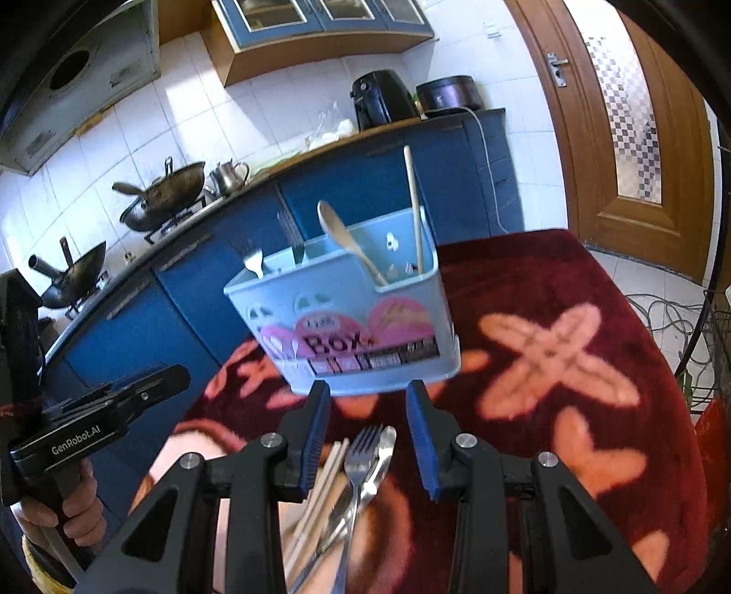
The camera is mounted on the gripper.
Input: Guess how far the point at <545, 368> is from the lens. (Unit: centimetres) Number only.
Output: 20
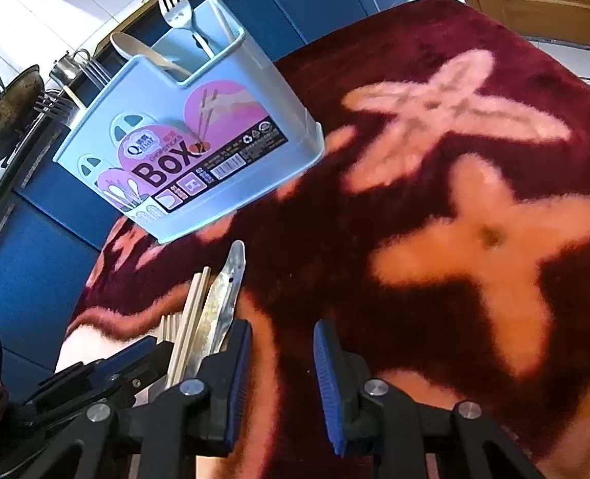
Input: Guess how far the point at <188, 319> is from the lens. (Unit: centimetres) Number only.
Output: 19
